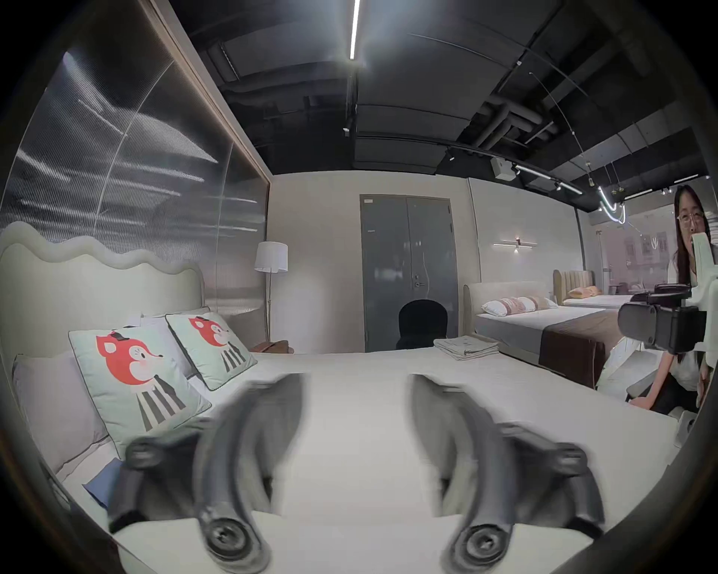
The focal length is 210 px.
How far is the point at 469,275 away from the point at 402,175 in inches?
74.43

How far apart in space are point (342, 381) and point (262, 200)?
2.784 m

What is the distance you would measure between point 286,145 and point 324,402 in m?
3.733

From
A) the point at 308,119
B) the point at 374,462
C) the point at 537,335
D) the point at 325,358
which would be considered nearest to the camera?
the point at 374,462

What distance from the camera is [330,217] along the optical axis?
9.590 ft

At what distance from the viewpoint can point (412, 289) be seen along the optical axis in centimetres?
298.7

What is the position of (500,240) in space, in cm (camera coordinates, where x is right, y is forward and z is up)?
(240.1, 307.1, 79.2)

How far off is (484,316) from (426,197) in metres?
1.968

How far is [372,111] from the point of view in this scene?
1745 mm

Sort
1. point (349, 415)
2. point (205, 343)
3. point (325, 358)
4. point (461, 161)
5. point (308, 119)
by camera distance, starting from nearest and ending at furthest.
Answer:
point (349, 415) → point (205, 343) → point (325, 358) → point (308, 119) → point (461, 161)

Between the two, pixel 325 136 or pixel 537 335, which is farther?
pixel 325 136

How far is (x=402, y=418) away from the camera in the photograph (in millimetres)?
566

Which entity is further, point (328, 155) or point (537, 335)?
point (328, 155)

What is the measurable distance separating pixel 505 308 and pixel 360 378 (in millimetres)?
2500

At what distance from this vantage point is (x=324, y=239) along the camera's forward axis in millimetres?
2908

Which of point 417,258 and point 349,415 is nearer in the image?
point 349,415

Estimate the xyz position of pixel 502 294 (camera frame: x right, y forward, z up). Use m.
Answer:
(2.211, 2.807, -0.122)

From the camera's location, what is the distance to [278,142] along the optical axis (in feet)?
9.577

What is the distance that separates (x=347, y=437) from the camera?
48.8 cm

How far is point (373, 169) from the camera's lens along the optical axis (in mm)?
2970

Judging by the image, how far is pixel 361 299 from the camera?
9.585 feet

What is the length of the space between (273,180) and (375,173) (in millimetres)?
1598

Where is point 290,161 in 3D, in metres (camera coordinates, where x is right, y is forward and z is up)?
(-1.101, 2.919, 2.002)
